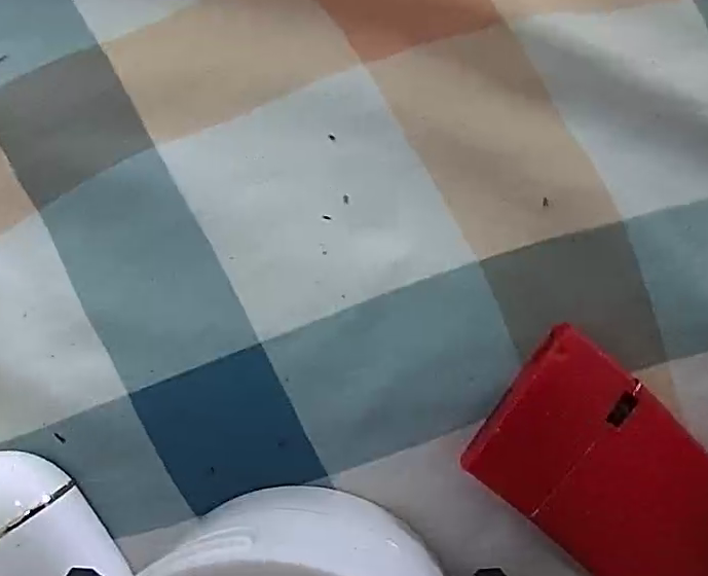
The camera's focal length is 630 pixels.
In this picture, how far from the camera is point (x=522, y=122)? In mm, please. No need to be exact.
135
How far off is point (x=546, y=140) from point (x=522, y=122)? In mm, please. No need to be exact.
6
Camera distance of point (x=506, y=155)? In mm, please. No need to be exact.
135
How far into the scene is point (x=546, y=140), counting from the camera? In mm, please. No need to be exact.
134
